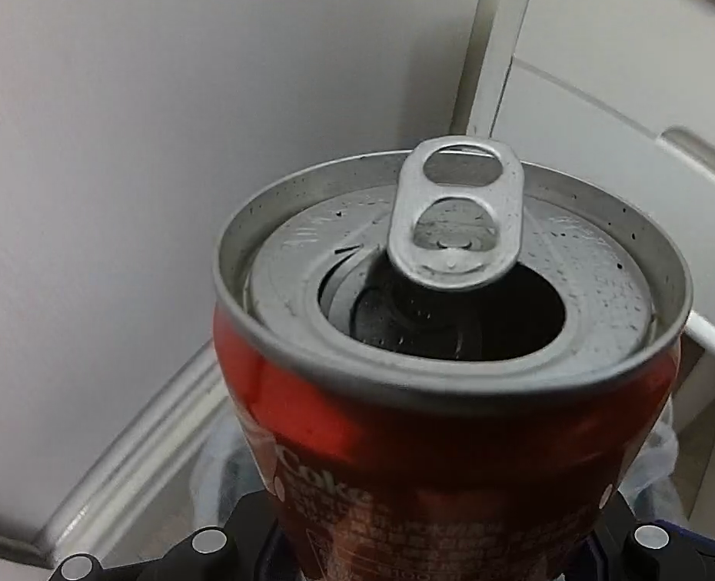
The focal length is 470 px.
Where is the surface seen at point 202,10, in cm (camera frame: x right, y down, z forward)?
(-11.1, -19.0, 27.1)

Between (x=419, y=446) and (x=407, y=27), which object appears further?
(x=407, y=27)

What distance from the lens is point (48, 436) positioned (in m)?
0.348

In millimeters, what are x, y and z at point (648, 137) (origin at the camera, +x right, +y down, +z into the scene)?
(208, -119, 290)

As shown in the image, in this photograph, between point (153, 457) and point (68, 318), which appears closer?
point (68, 318)

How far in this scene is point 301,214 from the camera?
7.6 cm

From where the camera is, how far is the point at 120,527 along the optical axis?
417 mm

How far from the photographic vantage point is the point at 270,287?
61 mm

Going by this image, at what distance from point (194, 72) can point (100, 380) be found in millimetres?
272

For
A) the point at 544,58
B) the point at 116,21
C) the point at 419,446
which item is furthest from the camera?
the point at 544,58

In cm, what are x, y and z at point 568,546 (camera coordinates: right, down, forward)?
(3.0, 3.8, 5.8)

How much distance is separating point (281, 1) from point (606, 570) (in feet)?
1.268

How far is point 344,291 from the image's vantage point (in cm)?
6.3

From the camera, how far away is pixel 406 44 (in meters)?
0.474

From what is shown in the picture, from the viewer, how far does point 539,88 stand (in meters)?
0.335

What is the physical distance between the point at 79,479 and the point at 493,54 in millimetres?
560

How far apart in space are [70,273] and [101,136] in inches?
4.05

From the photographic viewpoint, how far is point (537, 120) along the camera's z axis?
0.357 m

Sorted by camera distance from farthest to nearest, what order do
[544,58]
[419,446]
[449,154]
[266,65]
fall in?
[266,65] > [544,58] > [449,154] > [419,446]

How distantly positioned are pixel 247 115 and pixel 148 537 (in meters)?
0.465

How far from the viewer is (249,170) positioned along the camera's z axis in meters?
0.414

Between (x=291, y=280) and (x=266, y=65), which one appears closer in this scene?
(x=291, y=280)

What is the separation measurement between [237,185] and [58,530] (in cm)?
39.6
